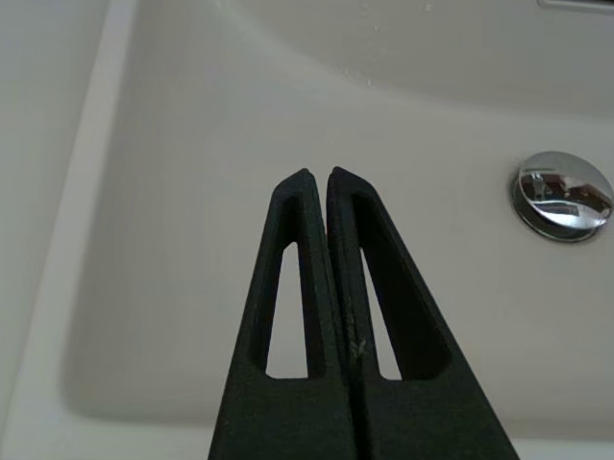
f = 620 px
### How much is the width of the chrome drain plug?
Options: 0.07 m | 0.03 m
0.07 m

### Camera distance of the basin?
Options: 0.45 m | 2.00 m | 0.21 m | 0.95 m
0.45 m

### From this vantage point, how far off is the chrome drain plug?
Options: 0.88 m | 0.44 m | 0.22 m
0.44 m

